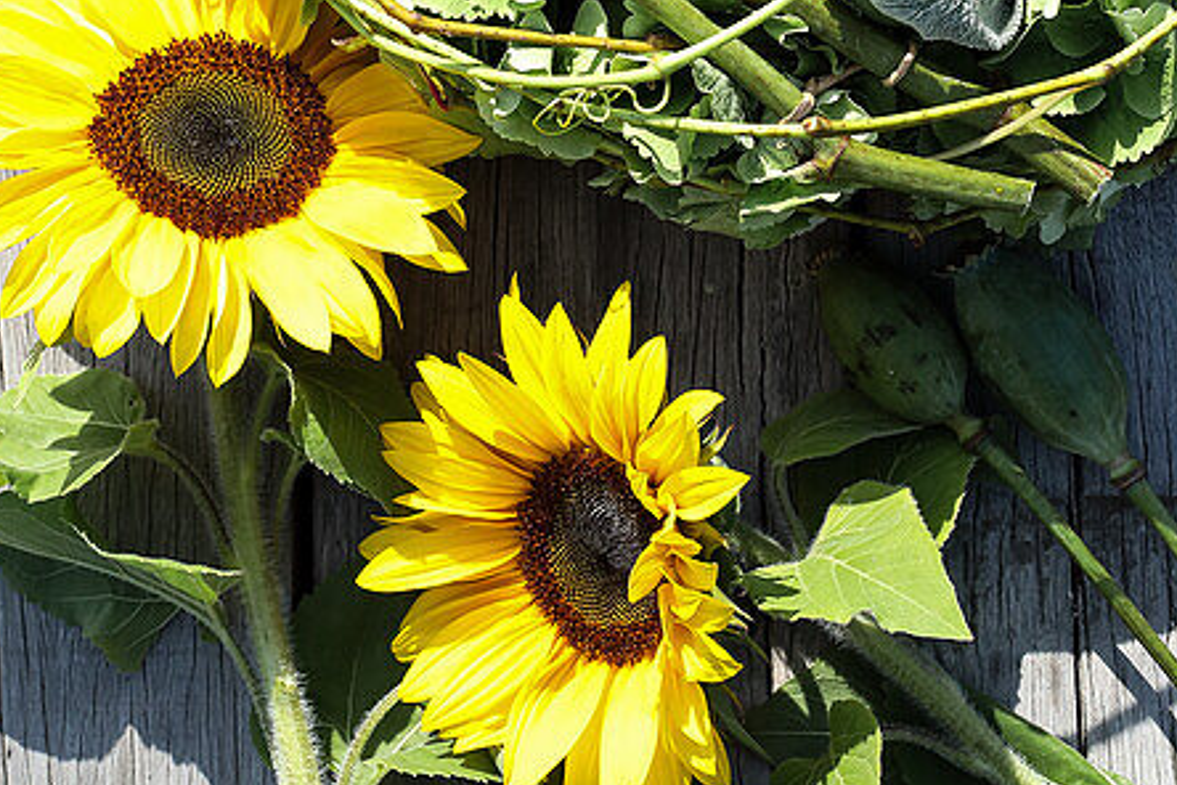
[request] distance camera the bent branch hoop @ (494, 54)
Report lengths in mm.
[reply] 763 millimeters
[request] please estimate depth for the yellow sunflower @ (560, 568)
Report lengths in mm.
[reply] 781 millimeters
[request] Does the gap between the lens and the surface at (258, 17) exceed 400 millimeters? Yes or no?
[reply] Yes
